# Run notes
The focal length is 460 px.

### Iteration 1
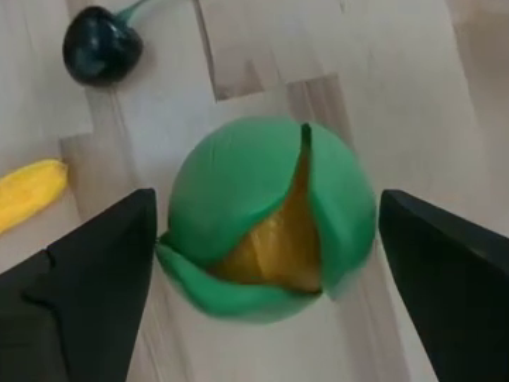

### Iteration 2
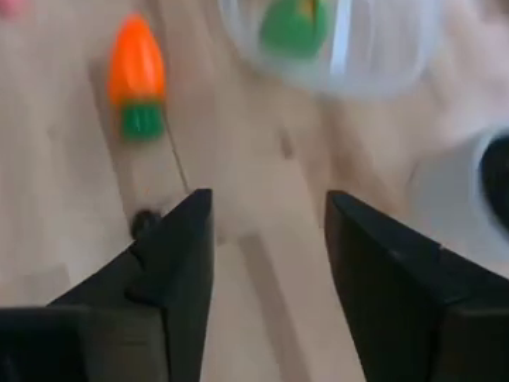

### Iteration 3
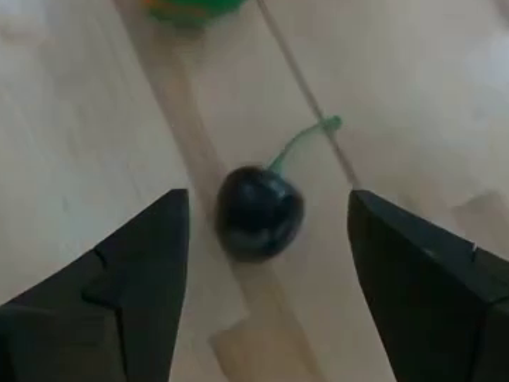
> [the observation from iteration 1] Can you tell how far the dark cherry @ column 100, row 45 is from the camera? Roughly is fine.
Its depth is about 14 cm.
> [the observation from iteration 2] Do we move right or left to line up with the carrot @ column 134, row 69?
Left, that's it.
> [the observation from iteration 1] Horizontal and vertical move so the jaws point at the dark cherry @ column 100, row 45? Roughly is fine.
5 cm to the left and 3 cm up to line up with the dark cherry @ column 100, row 45.
